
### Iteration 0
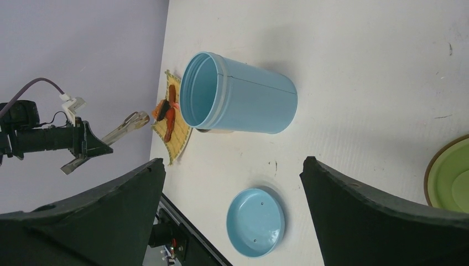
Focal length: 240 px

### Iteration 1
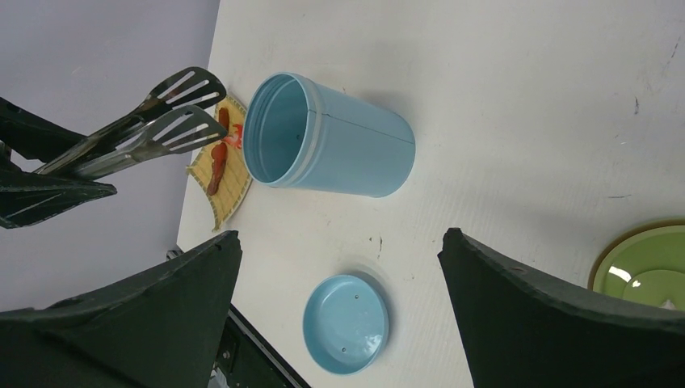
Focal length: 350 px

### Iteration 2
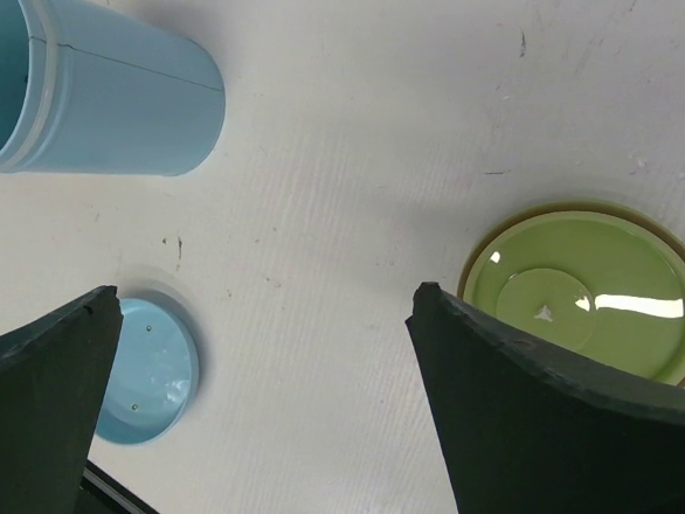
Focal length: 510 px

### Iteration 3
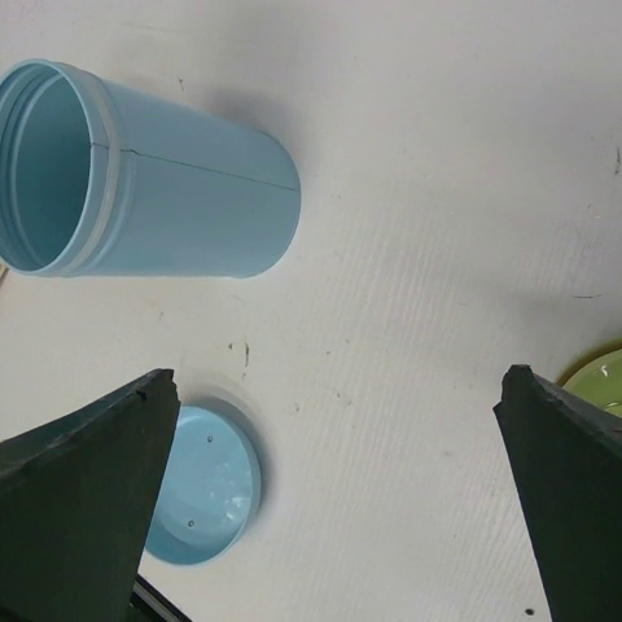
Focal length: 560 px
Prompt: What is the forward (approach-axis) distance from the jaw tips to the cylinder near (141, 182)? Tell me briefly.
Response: About 135 millimeters.

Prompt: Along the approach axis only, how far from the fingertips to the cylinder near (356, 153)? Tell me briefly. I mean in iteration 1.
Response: 155 millimeters along the approach axis.

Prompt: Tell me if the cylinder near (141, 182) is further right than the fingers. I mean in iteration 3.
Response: No

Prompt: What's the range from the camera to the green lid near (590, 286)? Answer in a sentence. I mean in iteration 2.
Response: The depth is 251 millimeters.

